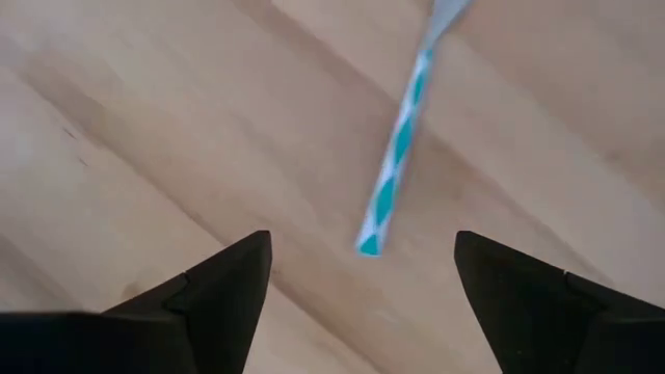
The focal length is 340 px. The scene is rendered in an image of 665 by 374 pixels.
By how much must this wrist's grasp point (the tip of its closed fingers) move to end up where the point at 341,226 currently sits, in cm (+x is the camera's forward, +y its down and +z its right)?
(9.8, 0.4, -0.6)

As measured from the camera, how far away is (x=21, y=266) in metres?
0.25

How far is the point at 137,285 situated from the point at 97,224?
0.05m

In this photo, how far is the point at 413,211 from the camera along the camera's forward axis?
7.87 inches

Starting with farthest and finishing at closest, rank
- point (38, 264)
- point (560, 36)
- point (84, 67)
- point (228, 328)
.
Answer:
point (38, 264) → point (84, 67) → point (560, 36) → point (228, 328)

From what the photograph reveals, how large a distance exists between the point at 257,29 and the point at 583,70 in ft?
0.59

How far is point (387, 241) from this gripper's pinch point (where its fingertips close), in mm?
99

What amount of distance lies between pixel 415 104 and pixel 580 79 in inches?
3.41

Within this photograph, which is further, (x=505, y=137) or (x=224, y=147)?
(x=224, y=147)

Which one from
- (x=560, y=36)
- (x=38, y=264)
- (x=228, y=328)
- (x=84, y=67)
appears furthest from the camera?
(x=38, y=264)

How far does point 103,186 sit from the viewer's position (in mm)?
227

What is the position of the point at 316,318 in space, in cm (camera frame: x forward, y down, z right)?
(22.0, 8.4, -1.2)

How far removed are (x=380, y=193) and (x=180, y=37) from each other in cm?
15.3

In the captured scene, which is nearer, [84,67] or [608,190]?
[608,190]

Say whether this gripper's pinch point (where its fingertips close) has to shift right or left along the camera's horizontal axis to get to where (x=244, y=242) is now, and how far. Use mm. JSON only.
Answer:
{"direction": "left", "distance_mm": 36}

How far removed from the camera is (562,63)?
17.6 cm

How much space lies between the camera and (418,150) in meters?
0.19

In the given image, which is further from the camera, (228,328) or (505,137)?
(505,137)

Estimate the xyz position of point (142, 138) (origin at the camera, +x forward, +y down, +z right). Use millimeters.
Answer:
(217, -34, -125)

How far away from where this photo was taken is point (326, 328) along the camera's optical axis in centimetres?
22.0

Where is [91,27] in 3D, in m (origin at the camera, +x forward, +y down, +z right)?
(0.210, -0.103, -0.154)

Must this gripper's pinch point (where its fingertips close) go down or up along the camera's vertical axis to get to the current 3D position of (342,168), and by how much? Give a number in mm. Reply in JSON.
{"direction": "up", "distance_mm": 32}

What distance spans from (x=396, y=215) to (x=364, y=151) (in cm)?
4.3

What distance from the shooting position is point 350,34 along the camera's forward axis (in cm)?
18.9

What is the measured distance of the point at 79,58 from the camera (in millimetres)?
215

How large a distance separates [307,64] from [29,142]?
0.20m

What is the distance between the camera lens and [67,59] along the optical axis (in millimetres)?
216
